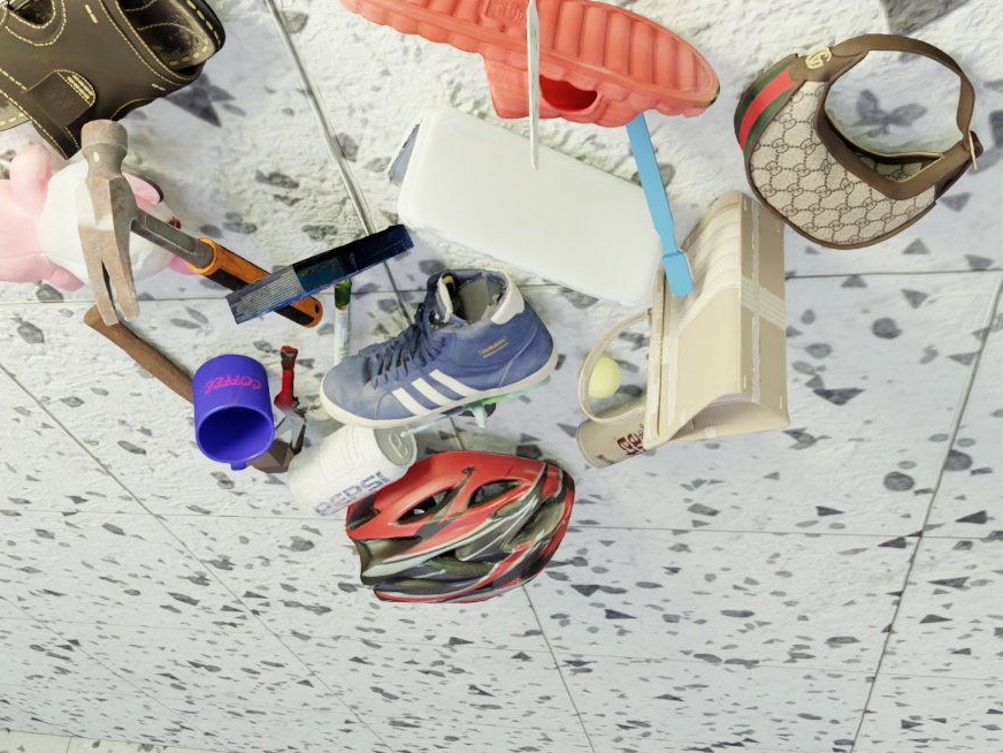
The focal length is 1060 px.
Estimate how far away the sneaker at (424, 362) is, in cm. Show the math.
Edges: (321, 401), (547, 327)
True span across the line of sight ≈ 21.2 cm
Apparent span = √((547 − 321)² + (401 − 327)²) = 238 px
Distance = focal length × true span / apparent span = 1060 × 21.2 / 238 = 94.4 cm
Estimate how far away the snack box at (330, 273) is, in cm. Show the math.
Edges: (232, 314), (407, 230)
True span across the line of sight ≈ 15.7 cm
Apparent span = √((407 − 232)² + (314 − 230)²) = 194 px
Distance = focal length × true span / apparent span = 1060 × 15.7 / 194 = 85.8 cm
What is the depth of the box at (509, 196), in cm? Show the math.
Edges: (393, 161), (660, 265)
True span across the line of sight ≈ 22.0 cm
Apparent span = √((660 − 393)² + (265 − 161)²) = 287 px
Distance = focal length × true span / apparent span = 1060 × 22.0 / 287 = 81.3 cm
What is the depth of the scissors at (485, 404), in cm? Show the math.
Edges: (402, 431), (549, 381)
True span across the line of sight ≈ 14.7 cm
Apparent span = √((549 − 402)² + (431 − 381)²) = 155 px
Distance = focal length × true span / apparent span = 1060 × 14.7 / 155 = 100.5 cm
